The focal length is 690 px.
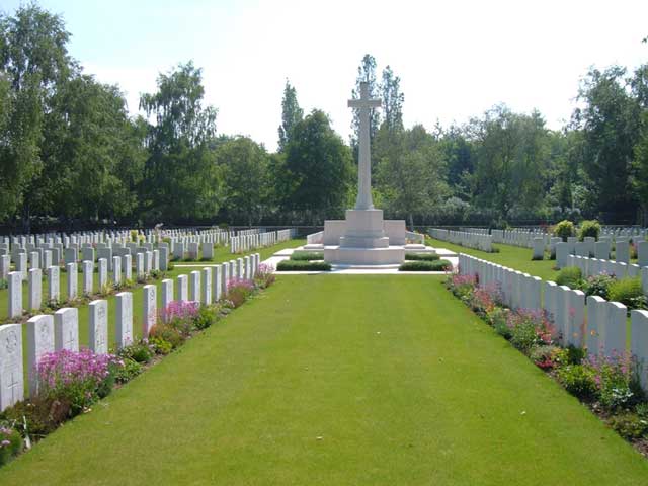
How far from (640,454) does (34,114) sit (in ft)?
95.2

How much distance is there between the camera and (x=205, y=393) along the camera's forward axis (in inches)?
291

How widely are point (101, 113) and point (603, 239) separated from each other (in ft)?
91.9

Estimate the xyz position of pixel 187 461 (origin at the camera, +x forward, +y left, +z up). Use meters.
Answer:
(5.42, 1.07, -1.71)

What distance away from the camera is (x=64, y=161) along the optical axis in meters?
36.7

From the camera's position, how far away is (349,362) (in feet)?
28.9

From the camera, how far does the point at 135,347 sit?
8891 millimetres

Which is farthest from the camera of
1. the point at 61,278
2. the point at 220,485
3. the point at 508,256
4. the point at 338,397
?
the point at 508,256

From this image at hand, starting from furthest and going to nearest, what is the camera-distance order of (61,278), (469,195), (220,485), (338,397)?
(469,195)
(61,278)
(338,397)
(220,485)

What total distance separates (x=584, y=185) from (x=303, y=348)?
61095mm

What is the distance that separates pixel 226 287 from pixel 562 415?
31.8 feet

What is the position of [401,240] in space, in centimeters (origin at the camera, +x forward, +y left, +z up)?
(3638, -408, 13)

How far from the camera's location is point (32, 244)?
2398 centimetres

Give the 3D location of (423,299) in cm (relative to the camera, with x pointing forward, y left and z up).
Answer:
(1551, -224, -126)

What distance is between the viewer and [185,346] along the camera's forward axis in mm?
9992

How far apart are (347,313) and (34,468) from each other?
8457 millimetres

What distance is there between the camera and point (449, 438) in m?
5.90

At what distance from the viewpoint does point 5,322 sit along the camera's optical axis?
11.8 meters

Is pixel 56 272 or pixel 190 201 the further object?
pixel 190 201

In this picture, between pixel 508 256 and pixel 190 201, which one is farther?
pixel 190 201

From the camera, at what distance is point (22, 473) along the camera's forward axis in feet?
16.9

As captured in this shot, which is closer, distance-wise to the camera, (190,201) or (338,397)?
(338,397)

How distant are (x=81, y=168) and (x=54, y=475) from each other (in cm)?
3427
